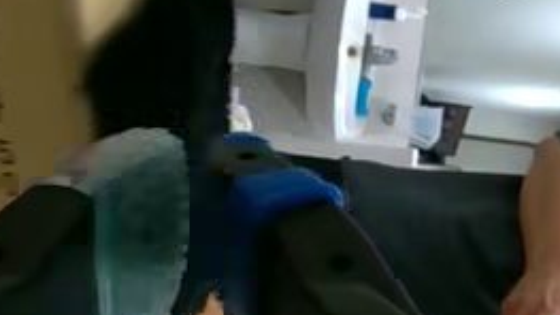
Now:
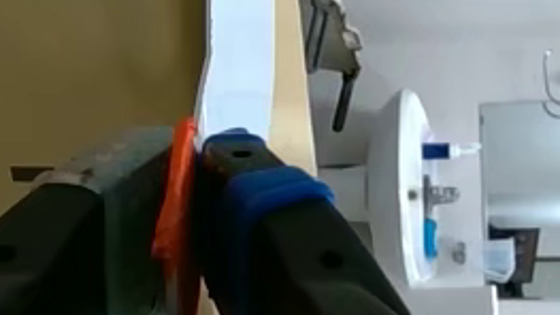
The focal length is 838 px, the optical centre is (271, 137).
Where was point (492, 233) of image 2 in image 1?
[424, 101]
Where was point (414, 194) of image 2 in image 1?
[353, 51]
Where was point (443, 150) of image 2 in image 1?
[390, 11]
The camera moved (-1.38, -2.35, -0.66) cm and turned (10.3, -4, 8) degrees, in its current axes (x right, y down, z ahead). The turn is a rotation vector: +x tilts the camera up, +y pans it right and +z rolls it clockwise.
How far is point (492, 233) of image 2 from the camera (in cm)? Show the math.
Match in image 1: (424, 101)
Lens distortion: small
With the camera's turn undone = (424, 101) rotated by (-10.3, 4, -8) degrees = (490, 227)
Parallax in y = 227 - 233 = -6 px, too small to triangulate
Depth ~ 286.7 cm
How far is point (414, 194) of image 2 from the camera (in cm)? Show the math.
Match in image 1: (353, 51)
Lens distortion: small
With the camera's turn undone = (353, 51) rotated by (-10.3, 4, -8) degrees = (410, 187)
Parallax in y = 187 - 194 = -7 px, too small to triangulate
Depth ~ 239.8 cm
